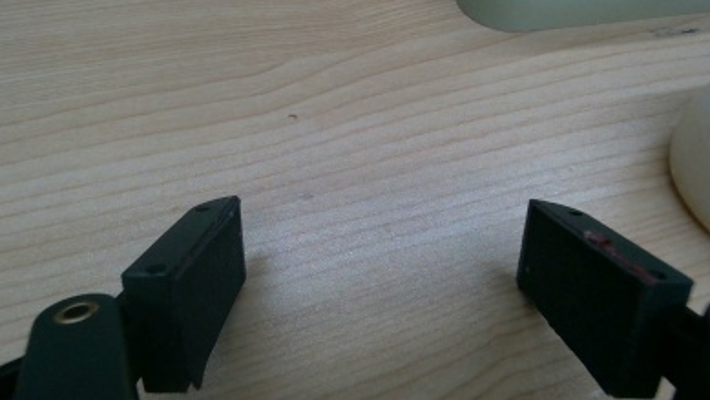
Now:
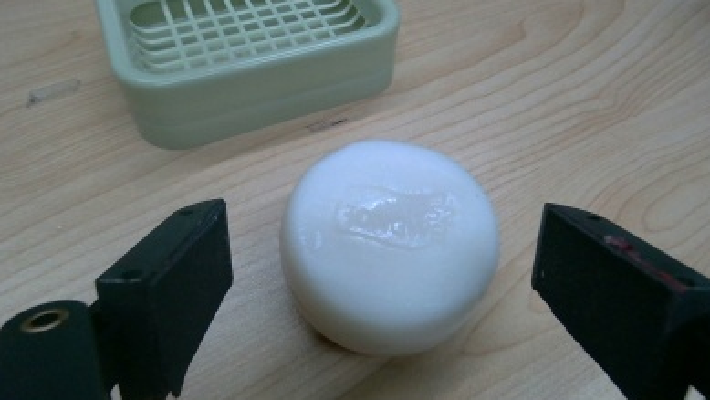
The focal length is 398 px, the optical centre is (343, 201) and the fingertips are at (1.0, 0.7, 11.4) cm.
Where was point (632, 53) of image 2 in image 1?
out of view
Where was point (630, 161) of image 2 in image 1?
out of view
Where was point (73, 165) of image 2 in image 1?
[399, 28]
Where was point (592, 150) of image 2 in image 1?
out of view
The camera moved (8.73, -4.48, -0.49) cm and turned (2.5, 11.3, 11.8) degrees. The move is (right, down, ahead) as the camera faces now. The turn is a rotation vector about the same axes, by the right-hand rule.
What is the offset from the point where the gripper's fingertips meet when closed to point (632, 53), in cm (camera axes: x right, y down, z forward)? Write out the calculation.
In image 1: out of view, so can't triangulate
Depth: about 22.5 cm
Right of the camera: about 16.6 cm
Down from the camera: about -8.4 cm
Offset = (right, down, depth) - fingertips = (16.6, -8.4, 22.5) - (1.0, 0.7, 11.4) = (15.6, -9.1, 11.1) cm
Would the fingertips close on that exact spot? no
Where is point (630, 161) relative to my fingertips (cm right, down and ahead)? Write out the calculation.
In image 1: out of view, so can't triangulate
Depth: about 18.1 cm
Right of the camera = (x - centre x) * depth / focal length = (630 - 343) * 18.1 / 398 = 13.1 cm
Down from the camera = (y - centre y) * depth / focal length = (161 - 201) * 18.1 / 398 = -1.8 cm
Offset = (right, down, depth) - fingertips = (13.1, -1.8, 18.1) - (1.0, 0.7, 11.4) = (12.1, -2.5, 6.7) cm
Would the fingertips close on that exact spot? no
